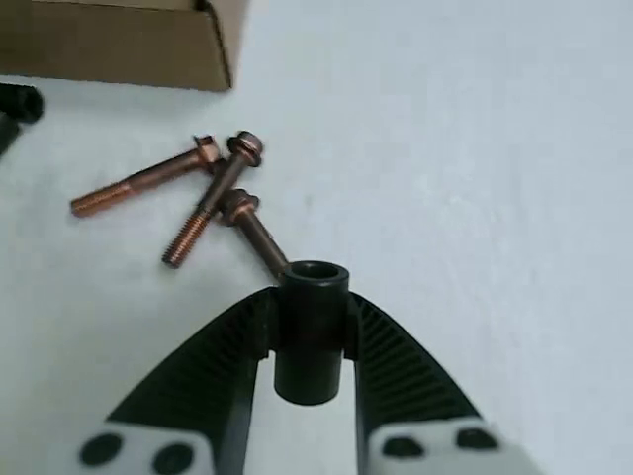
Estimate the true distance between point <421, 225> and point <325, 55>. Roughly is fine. About 0.12 metres, straight-line.
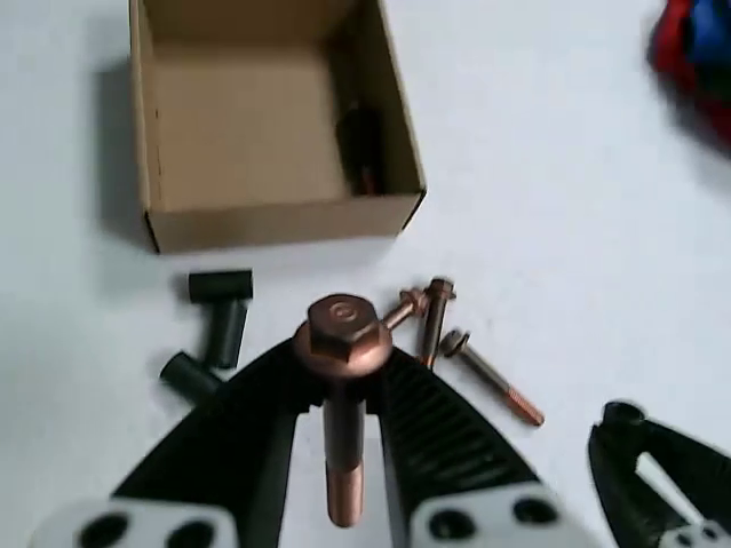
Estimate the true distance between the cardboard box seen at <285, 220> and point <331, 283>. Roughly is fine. About 0.05 metres, straight-line.
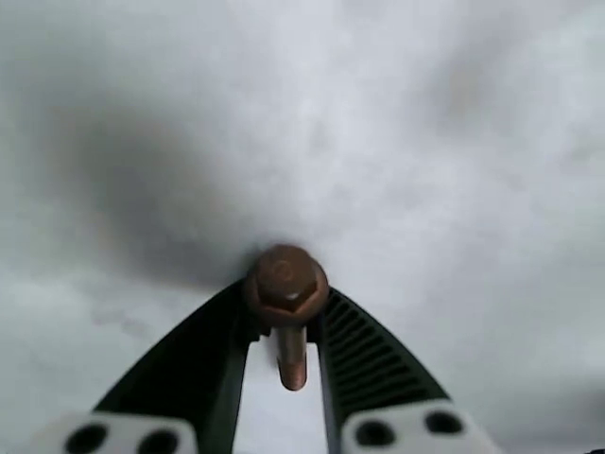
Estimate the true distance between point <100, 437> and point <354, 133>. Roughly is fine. About 0.08 metres, straight-line.
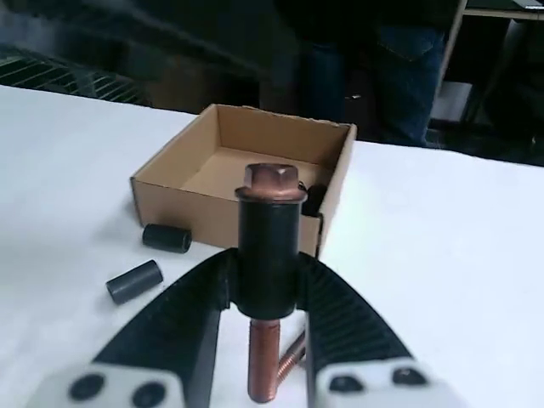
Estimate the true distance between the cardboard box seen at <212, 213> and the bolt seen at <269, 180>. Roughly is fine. About 0.18 metres, straight-line.
